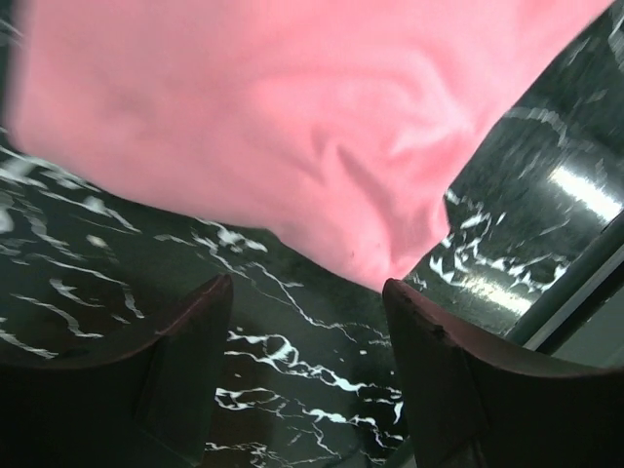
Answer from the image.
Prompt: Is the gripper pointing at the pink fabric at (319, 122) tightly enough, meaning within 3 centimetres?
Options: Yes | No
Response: No

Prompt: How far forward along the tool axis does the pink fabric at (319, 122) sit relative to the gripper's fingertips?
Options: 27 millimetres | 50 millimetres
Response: 50 millimetres

